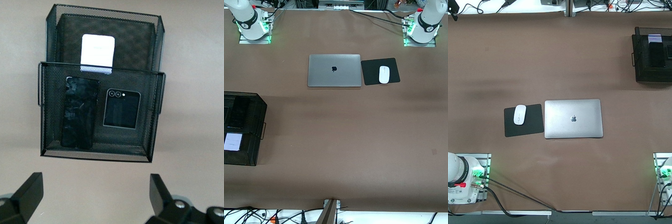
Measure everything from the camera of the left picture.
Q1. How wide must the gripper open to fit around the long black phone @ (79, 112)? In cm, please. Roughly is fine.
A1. Just about 7 cm.

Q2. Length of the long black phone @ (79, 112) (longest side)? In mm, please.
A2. Looks like 153 mm.

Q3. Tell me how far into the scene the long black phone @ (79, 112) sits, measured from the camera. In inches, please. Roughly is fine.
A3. Around 15 in.

